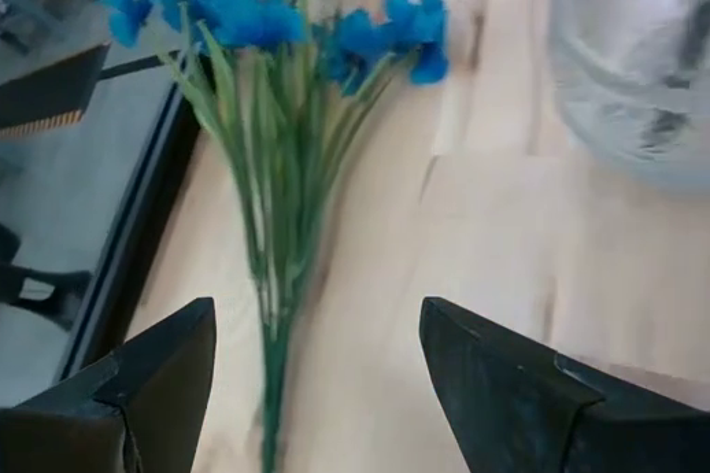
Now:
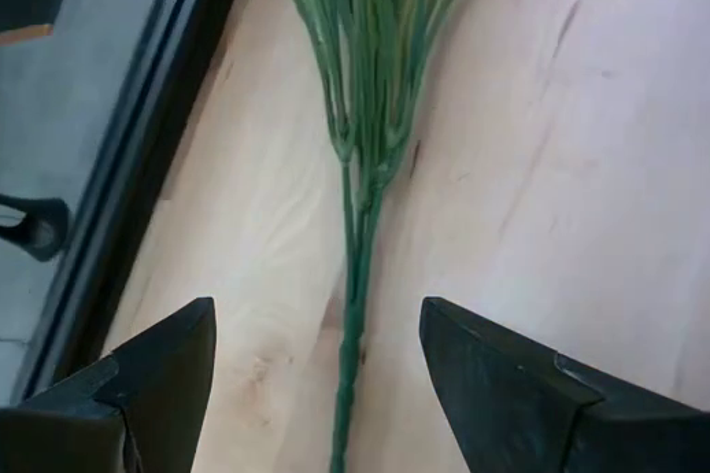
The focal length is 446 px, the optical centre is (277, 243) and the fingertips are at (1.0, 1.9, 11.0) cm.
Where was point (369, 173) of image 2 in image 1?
[279, 300]
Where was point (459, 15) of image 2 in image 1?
[355, 162]
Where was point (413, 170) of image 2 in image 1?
[322, 289]
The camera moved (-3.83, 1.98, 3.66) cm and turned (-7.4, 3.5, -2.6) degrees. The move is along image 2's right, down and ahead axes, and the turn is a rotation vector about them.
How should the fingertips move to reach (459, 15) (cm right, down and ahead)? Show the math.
Match in image 1: (355, 162)
Lens distortion: small
Without the rotation = (355, 162) rotated by (7.4, -3.5, 2.6) degrees = (334, 105)
Disparity in x = 334 − 459 = -125 px
Pixels from centre = 334 − 277 = 57 px
Depth = (focal length × move right − pixels from centre × move ahead) ÷ disparity = (446 × (-3.83) − 57 × 3.66) ÷ (-125) = (-1708.18 − 208.62) ÷ (-125) = -1916.8 ÷ (-125) = 15.3 cm
Right of the camera = (x − centre x) × depth ÷ focal length = (459 − 277) × 15.3 ÷ 446 = 6.2 cm
Down from the camera = (y − centre y) × depth ÷ focal length = (15 − 243) × 15.3 ÷ 446 = -7.8 cm
Offset = (right, down, depth) − fingertips = (6.2, -7.8, 15.3) − (1.0, 1.9, 11.0) = (5.2, -9.7, 4.3) cm
Between the fingers? no
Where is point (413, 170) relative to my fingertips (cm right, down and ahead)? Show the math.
Match in image 1: (322, 289)
Lens distortion: small
Without the rotation = (322, 289) rotated by (7.4, -3.5, 2.6) degrees = (294, 233)
Disparity in x = 294 − 413 = -119 px
Pixels from centre = 294 − 277 = 17 px
Depth = (focal length × move right − pixels from centre × move ahead) ÷ disparity = (446 × (-3.83) − 17 × 3.66) ÷ (-119) = (-1708.18 − 62.22) ÷ (-119) = -1770.4 ÷ (-119) = 14.9 cm
Right of the camera = (x − centre x) × depth ÷ focal length = (413 − 277) × 14.9 ÷ 446 = 4.5 cm
Down from the camera = (y − centre y) × depth ÷ focal length = (170 − 243) × 14.9 ÷ 446 = -2.4 cm
Offset = (right, down, depth) − fingertips = (4.5, -2.4, 14.9) − (1.0, 1.9, 11.0) = (3.5, -4.3, 3.9) cm
Between the fingers? no
